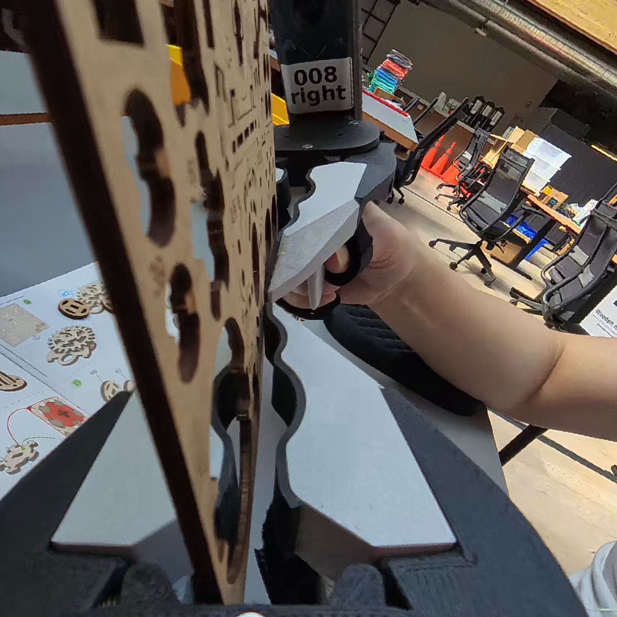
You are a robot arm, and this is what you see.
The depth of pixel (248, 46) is 10.7 centimetres.
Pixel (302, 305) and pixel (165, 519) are 22.1 centimetres apart.
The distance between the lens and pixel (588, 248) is 280.2 centimetres.
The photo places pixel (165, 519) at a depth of 6.3 centimetres.
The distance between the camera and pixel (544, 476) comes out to 190.8 centimetres.
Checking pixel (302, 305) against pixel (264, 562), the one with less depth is pixel (264, 562).
